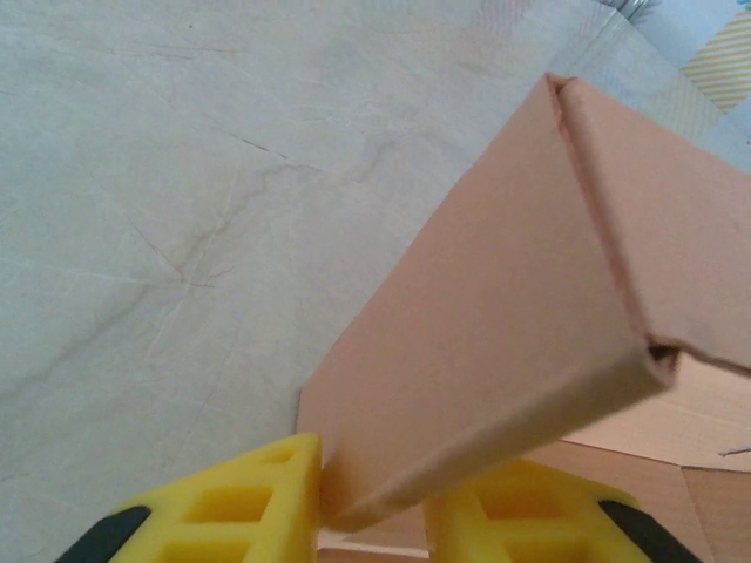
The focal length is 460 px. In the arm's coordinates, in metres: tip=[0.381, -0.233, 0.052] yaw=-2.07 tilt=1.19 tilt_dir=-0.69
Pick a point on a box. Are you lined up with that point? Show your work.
Box: pixel (503, 316)
Spot straight below the gripper: (372, 457)
Offset right in the picture ~ -0.008 m, ignoring height (the point only appears right of the landing spot because of the viewpoint)
Offset up in the picture ~ -0.001 m
Picture right, in the arm's axes = (cos(yaw), sin(yaw)) = (cos(-2.07), sin(-2.07)) = (-0.479, -0.878)
Picture up, in the arm's axes = (-sin(yaw), cos(yaw)) = (0.878, -0.479)
Move = offset right * picture right + offset up * picture up = -0.008 * (-0.479, -0.878) + (-0.001) * (0.878, -0.479) = (0.003, 0.008) m
Target = tip + move = (0.381, -0.233) + (0.003, 0.008) = (0.384, -0.225) m
Length of the move = sqrt(0.003**2 + 0.008**2) = 0.009 m
Lined up (within 0.02 m)? 0.009 < 0.02, so yes
